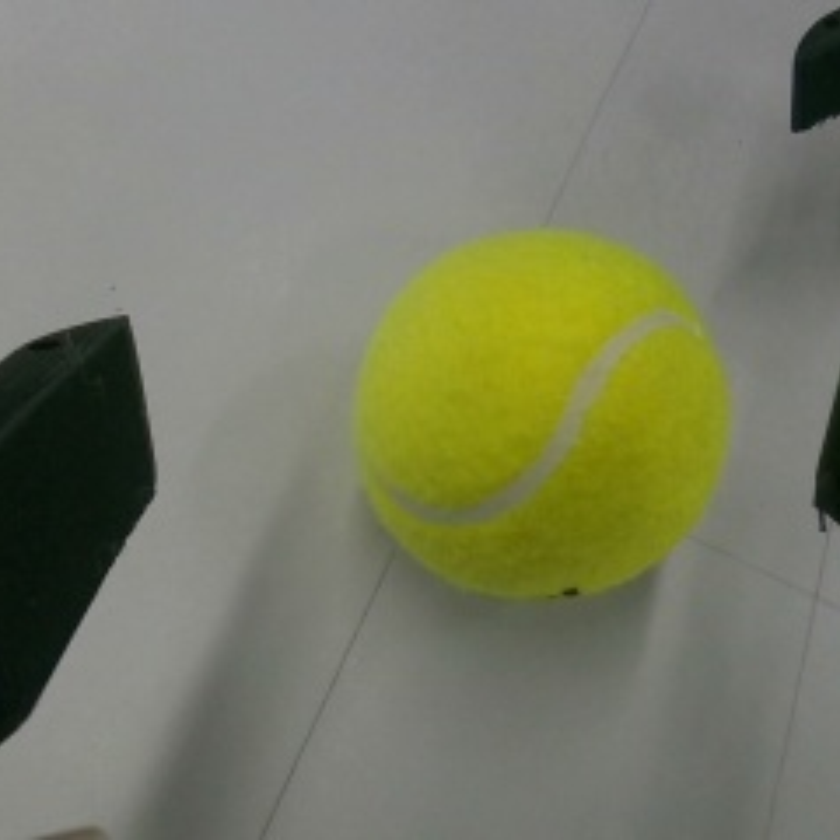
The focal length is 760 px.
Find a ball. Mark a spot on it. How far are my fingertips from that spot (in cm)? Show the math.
Where the fingertips would meet: pixel (471, 387), depth ≈ 10.8 cm
Ball: pixel (544, 411), depth ≈ 10.8 cm
Ahead = object depth - fingertip depth = 10.8 - 10.8 = 0.0 cm
Right of the fingertips ≈ 1.0 cm
Down from the fingertips ≈ 0.3 cm
Distance = √(ahead² + right² + down²) = √(0.0² + 1.0² + 0.3²) = 1.0 cm
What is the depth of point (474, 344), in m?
0.111
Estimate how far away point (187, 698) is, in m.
0.141
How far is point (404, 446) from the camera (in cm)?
11.8
